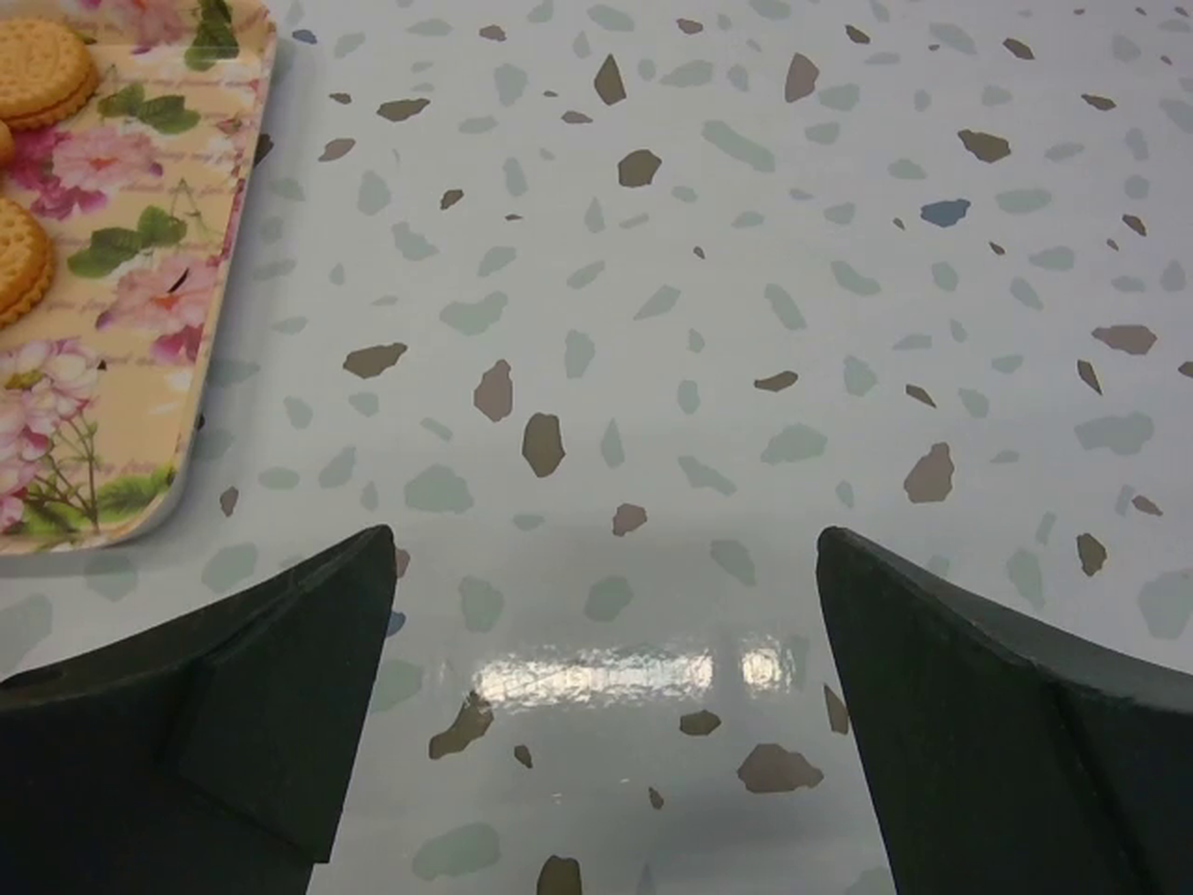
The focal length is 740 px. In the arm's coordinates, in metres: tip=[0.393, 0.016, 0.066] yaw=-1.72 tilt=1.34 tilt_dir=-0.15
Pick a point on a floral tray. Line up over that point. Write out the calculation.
Floral tray: at (135, 185)
Going straight down, the gripper lands at: (604, 615)
Gap right in the picture ≈ -0.161 m
Gap up in the picture ≈ 0.142 m
Picture right, in the arm's axes = (cos(yaw), sin(yaw)) = (cos(-1.72), sin(-1.72)) = (-0.149, -0.989)
Picture up, in the arm's axes = (-sin(yaw), cos(yaw)) = (0.989, -0.149)
Move = gap right · picture right + gap up · picture up = -0.161 · (-0.149, -0.989) + 0.142 · (0.989, -0.149) = (0.164, 0.138) m
New position = tip + move = (0.393, 0.016) + (0.164, 0.138) = (0.557, 0.154) m
Length of the move = √(0.164² + 0.138²) = 0.214 m
Lined up before the move (within 0.02 m)? 0.214 ≥ 0.02, so no
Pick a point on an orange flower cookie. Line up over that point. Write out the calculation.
Orange flower cookie: at (47, 69)
Going straight down, the gripper lands at: (604, 615)
Gap right in the picture ≈ -0.194 m
Gap up in the picture ≈ 0.181 m
Picture right, in the arm's axes = (cos(yaw), sin(yaw)) = (cos(-1.72), sin(-1.72)) = (-0.149, -0.989)
Picture up, in the arm's axes = (-sin(yaw), cos(yaw)) = (0.989, -0.149)
Move = gap right · picture right + gap up · picture up = -0.194 · (-0.149, -0.989) + 0.181 · (0.989, -0.149) = (0.208, 0.165) m
New position = tip + move = (0.393, 0.016) + (0.208, 0.165) = (0.601, 0.181) m
Length of the move = √(0.208² + 0.165²) = 0.265 m
Lined up before the move (within 0.02 m)? 0.265 ≥ 0.02, so no
